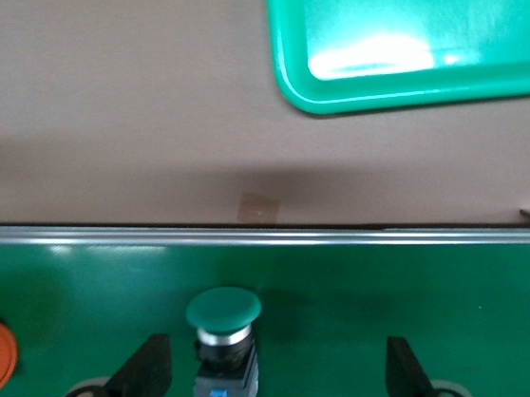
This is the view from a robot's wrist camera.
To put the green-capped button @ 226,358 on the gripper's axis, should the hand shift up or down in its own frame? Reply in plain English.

To aim directly at the green-capped button @ 226,358, the end effector must shift, in its own frame, down.

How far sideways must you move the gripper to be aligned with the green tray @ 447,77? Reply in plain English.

The left/right gap between the gripper fingers and the green tray @ 447,77 measures 10.3 cm to the right.

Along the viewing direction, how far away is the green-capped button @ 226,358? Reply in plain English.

From the lens, the green-capped button @ 226,358 is about 20.0 cm away.

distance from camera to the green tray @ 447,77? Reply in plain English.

The green tray @ 447,77 lies at roughly 23.5 cm from the camera.

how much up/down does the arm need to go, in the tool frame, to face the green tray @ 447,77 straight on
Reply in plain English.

Seen from the wrist camera, the green tray @ 447,77 sits off the gripper axis vertically, at 13.7 cm up.

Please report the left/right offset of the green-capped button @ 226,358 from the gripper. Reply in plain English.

The side-to-side move that centers the gripper on the green-capped button @ 226,358 is 3.2 cm to the left.

